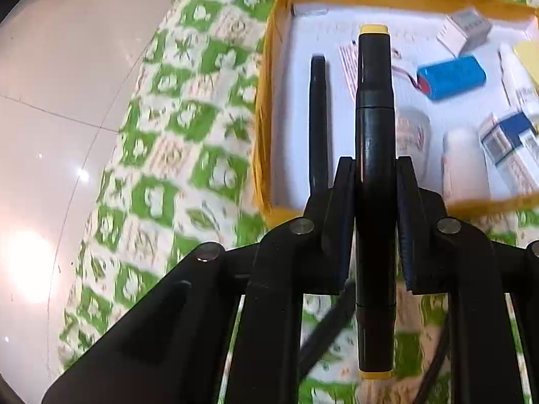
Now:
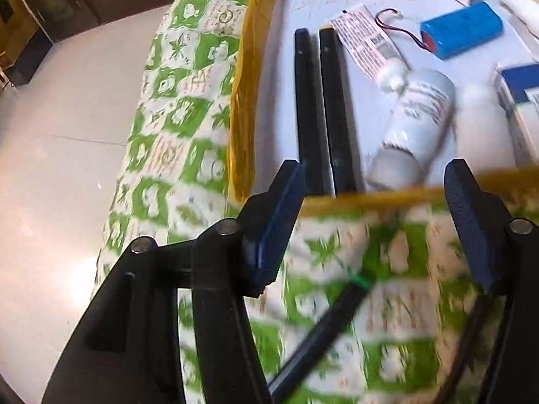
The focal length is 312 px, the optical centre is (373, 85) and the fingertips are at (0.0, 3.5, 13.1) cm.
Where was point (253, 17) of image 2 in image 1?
[273, 36]
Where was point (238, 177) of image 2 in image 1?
[263, 187]
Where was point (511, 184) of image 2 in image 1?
[481, 211]
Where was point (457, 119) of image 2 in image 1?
[445, 156]
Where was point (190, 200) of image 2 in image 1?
[202, 204]
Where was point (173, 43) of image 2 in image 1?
[178, 41]
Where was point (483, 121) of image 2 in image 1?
[465, 160]
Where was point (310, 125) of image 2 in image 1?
[320, 147]
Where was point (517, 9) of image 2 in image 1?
[498, 65]
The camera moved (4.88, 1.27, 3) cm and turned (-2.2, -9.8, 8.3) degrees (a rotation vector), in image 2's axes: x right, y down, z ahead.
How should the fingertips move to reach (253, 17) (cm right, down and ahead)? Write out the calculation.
Match in image 1: (273, 36)
Lens distortion: small
With the camera's turn undone = (273, 36) rotated by (2.2, 9.8, -8.3) degrees = (322, 37)
Parallax in x = 322 − 253 = 69 px
Pixels from centre = 322 − 373 = -51 px
Depth = (focal length × move right − pixels from centre × move ahead) ÷ parallax = (312 × 4.88 − (-51) × 3) ÷ 69 = (1522.56 − (-153)) ÷ 69 = 1675.56 ÷ 69 = 24.3 cm
Right of the camera ≈ -9.9 cm
Down from the camera ≈ -5.6 cm
From the fingertips = (right, down, depth) − fingertips = (-9.9, -5.6, 24.3) − (0.0, 3.5, 13.1) = (-9.9, -9.1, 11.2) cm
Between the fingers? no
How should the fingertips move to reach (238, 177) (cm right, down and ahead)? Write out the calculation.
Match in image 1: (263, 187)
Lens distortion: significant, but it mostly cancels in the depth
With the camera's turn undone = (263, 187) rotated by (2.2, 9.8, -8.3) degrees = (335, 180)
Parallax in x = 335 − 238 = 97 px
Pixels from centre = 335 − 373 = -38 px
Depth = (focal length × move right − pixels from centre × move ahead) ÷ parallax = (312 × 4.88 − (-38) × 3) ÷ 97 = (1522.56 − (-114)) ÷ 97 = 1636.56 ÷ 97 = 16.9 cm
Right of the camera ≈ -8.0 cm
Down from the camera ≈ 5.4 cm
From the fingertips = (right, down, depth) − fingertips = (-8.0, 5.4, 16.9) − (0.0, 3.5, 13.1) = (-8.0, 1.9, 3.8) cm
Between the fingers? no
